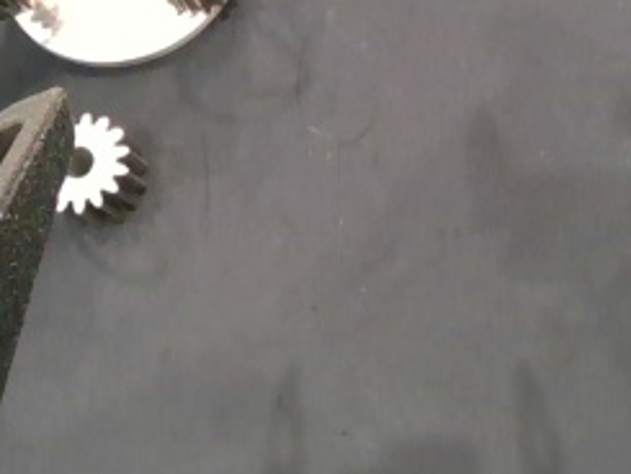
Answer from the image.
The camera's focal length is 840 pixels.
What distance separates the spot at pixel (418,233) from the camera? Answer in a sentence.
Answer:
In this image, the depth of the spot at pixel (418,233) is roughly 40.6 centimeters.
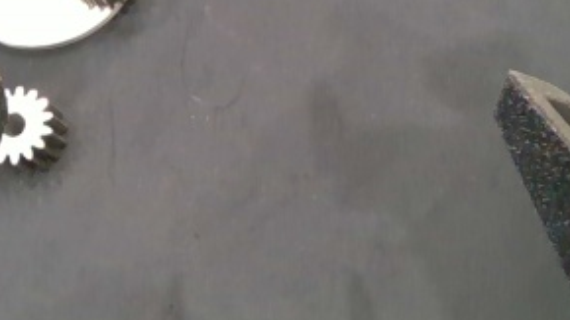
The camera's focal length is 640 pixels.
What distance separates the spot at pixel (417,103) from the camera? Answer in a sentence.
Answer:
In this image, the depth of the spot at pixel (417,103) is roughly 41.4 centimeters.
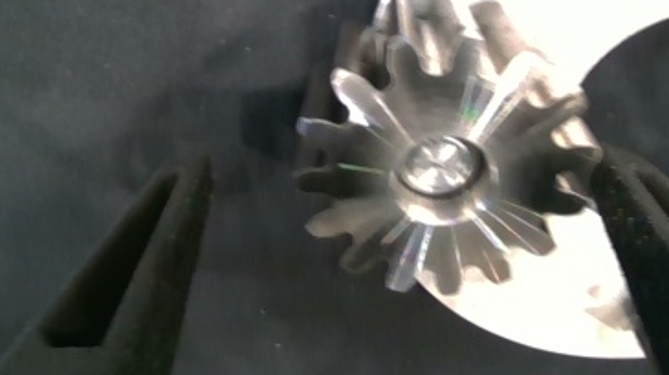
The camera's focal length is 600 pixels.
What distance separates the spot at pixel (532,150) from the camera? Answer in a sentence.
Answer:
In this image, the depth of the spot at pixel (532,150) is roughly 10.8 centimeters.
